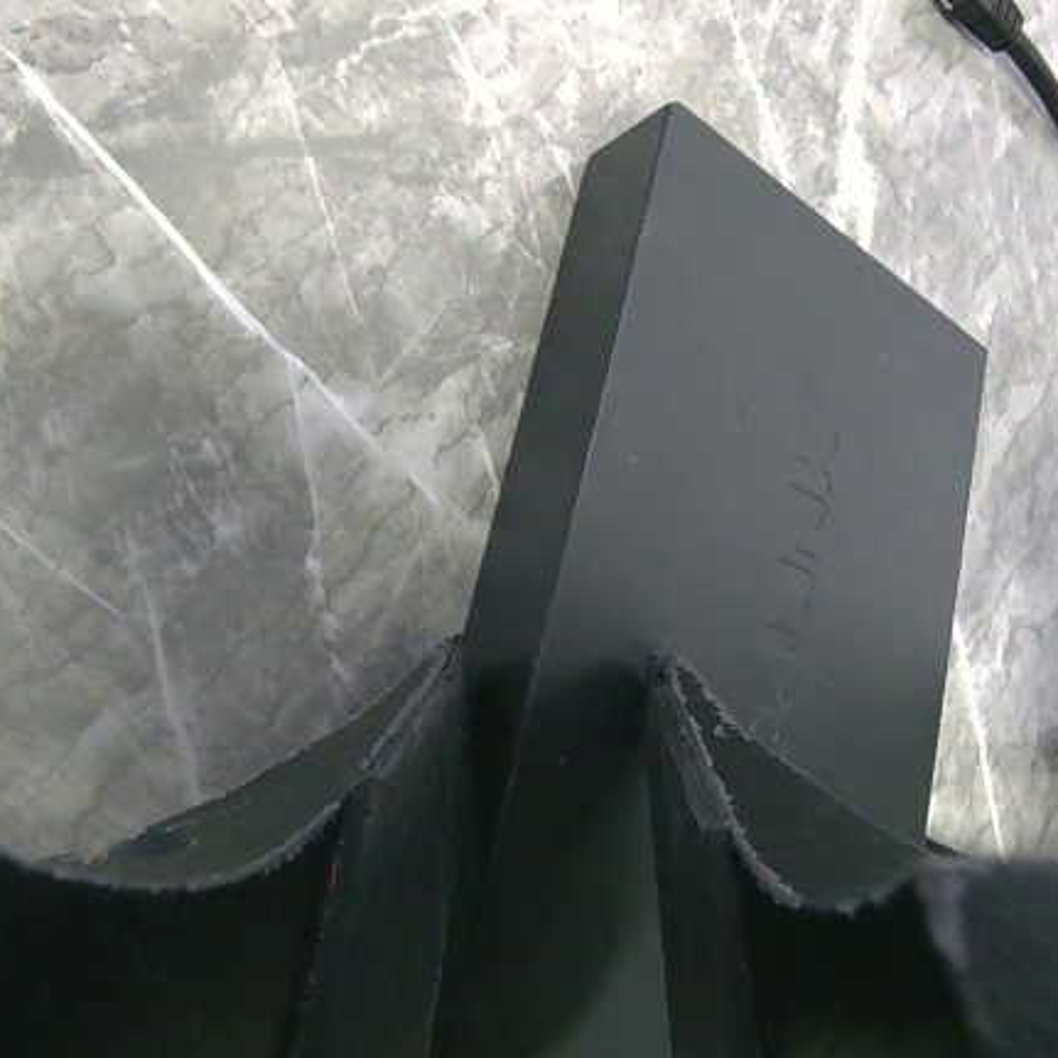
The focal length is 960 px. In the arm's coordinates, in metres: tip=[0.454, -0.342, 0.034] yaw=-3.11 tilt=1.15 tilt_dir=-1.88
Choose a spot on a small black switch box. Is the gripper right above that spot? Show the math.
Small black switch box: at (757, 425)
Going straight down, the gripper lands at: (557, 670)
Error right in the picture ≈ 0.038 m
Error up in the picture ≈ 0.045 m
Picture right, in the arm's axes = (cos(yaw), sin(yaw)) = (cos(-3.11), sin(-3.11)) = (-1.000, -0.032)
Picture up, in the arm's axes = (-sin(yaw), cos(yaw)) = (0.032, -1.000)
Move = error right · picture right + error up · picture up = 0.038 · (-1.000, -0.032) + 0.045 · (0.032, -1.000) = (-0.037, -0.046) m
Goal = tip + move = (0.454, -0.342) + (-0.037, -0.046) = (0.417, -0.388) m
Length of the move = √((-0.037)² + (-0.046)²) = 0.059 m
Lined up (within 0.02 m)? 0.059 ≥ 0.02, so no
